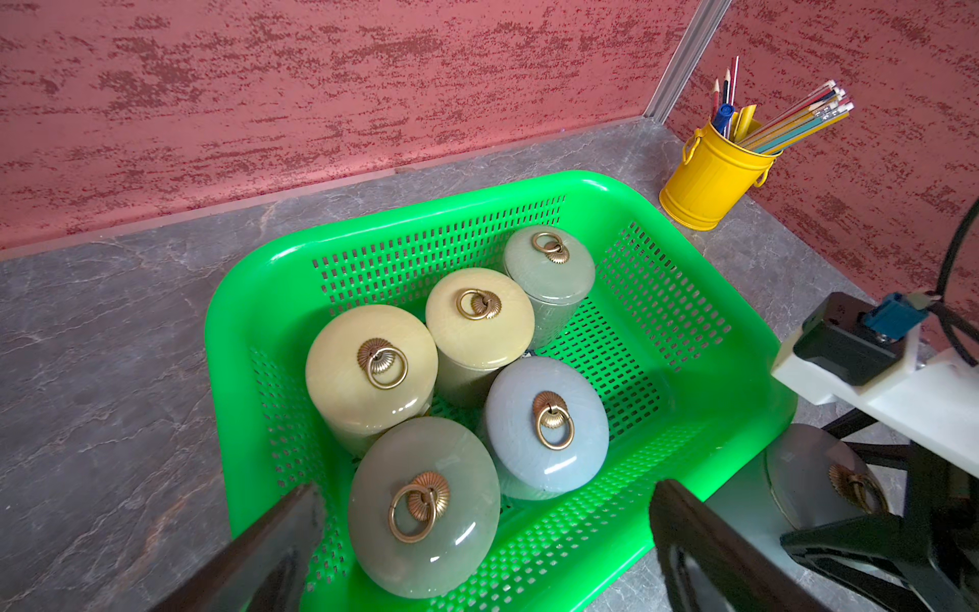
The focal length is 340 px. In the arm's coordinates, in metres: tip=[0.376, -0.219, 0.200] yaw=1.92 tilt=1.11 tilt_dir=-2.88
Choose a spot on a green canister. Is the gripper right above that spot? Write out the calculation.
Green canister: pixel (423, 551)
Where the gripper would land: (453, 532)
Offset right in the image ≈ -0.014 m
Offset up in the image ≈ -0.008 m
Image right, in the arm's axes = (cos(yaw), sin(yaw)) = (cos(1.92), sin(1.92)) = (-0.342, 0.940)
Image up, in the arm's axes = (-sin(yaw), cos(yaw)) = (-0.940, -0.342)
Move = offset right × image right + offset up × image up = -0.014 × (-0.342, 0.940) + (-0.008) × (-0.940, -0.342) = (0.012, -0.010) m
Target = tip + move = (0.376, -0.219) + (0.012, -0.010) = (0.388, -0.229) m
Distance to move = √(0.012² + (-0.010)²) = 0.016 m
Lined up (within 0.02 m)? 0.016 < 0.02, so yes
